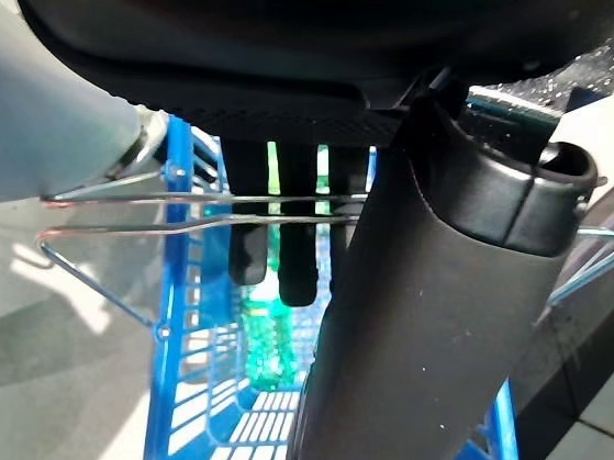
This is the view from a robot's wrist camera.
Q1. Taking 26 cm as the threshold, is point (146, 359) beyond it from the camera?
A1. yep

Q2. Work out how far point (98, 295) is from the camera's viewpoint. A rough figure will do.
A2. 57 cm

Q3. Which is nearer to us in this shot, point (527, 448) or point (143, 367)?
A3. point (143, 367)

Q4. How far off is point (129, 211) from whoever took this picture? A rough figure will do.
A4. 58 cm

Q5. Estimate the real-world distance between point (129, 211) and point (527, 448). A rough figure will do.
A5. 86 cm

